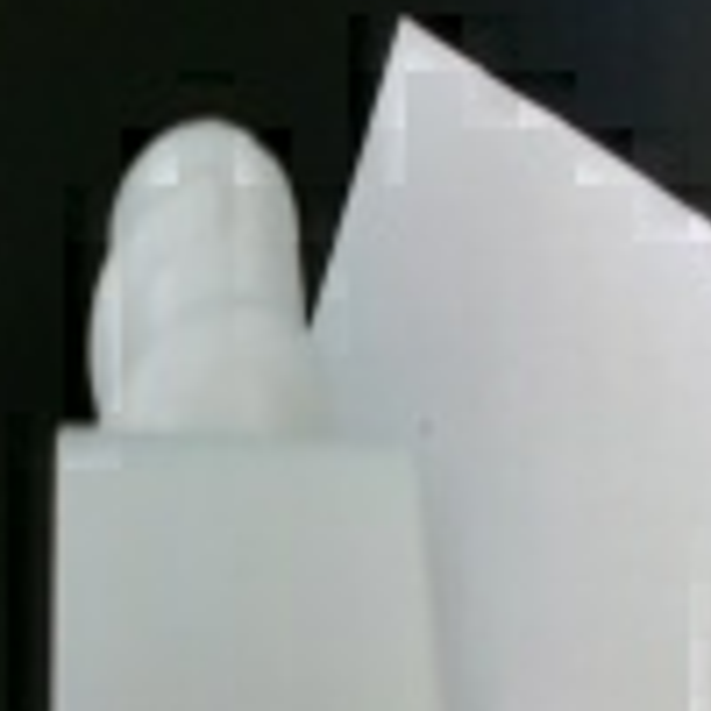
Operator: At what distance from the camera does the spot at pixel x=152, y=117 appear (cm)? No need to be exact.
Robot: 15 cm
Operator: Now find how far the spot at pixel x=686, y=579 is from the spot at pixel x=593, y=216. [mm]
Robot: 32 mm
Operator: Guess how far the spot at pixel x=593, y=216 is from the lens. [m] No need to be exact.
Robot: 0.16 m
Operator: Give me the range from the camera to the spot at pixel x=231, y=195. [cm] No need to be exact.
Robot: 11 cm
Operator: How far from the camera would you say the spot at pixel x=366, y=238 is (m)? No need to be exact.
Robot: 0.15 m
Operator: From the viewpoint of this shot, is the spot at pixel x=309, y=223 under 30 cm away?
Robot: yes
